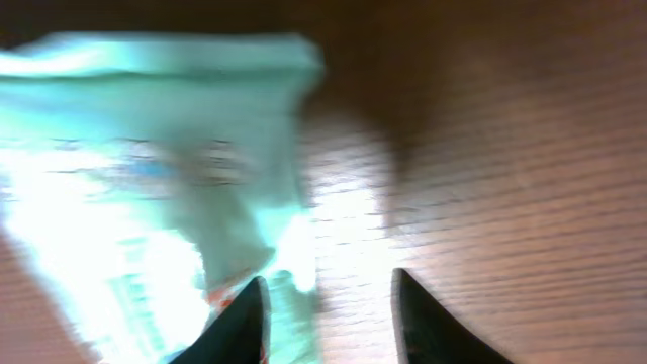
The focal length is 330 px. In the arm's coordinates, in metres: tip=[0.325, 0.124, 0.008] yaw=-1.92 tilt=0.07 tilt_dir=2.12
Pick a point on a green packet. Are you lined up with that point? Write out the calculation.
Green packet: at (154, 212)
Spot straight below the gripper: (323, 254)
Offset right in the picture ~ -0.055 m
Offset up in the picture ~ 0.016 m
Picture right, in the arm's axes = (cos(yaw), sin(yaw)) = (cos(-1.92), sin(-1.92)) = (-0.342, -0.940)
Picture up, in the arm's axes = (-sin(yaw), cos(yaw)) = (0.940, -0.342)
Move = offset right * picture right + offset up * picture up = -0.055 * (-0.342, -0.940) + 0.016 * (0.940, -0.342) = (0.034, 0.046) m
Target = tip + move = (0.325, 0.124) + (0.034, 0.046) = (0.359, 0.170) m
Distance to move = sqrt(0.034**2 + 0.046**2) = 0.057 m
Lined up (within 0.02 m)? 0.057 >= 0.02, so no
